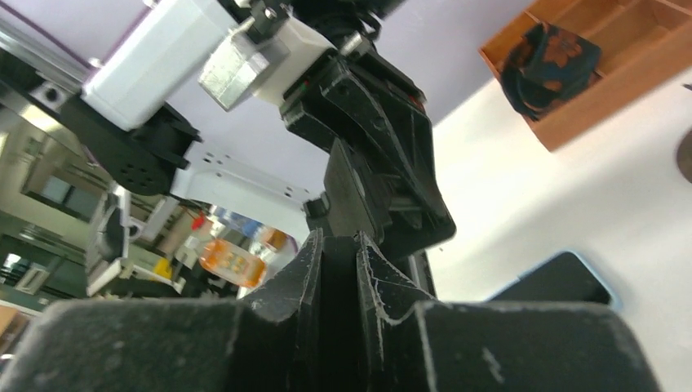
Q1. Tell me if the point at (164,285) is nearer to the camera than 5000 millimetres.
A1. yep

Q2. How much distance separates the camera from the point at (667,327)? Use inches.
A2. 10.8 inches

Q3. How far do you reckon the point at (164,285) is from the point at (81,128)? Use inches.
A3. 112.7 inches

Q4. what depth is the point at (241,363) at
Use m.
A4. 0.038 metres

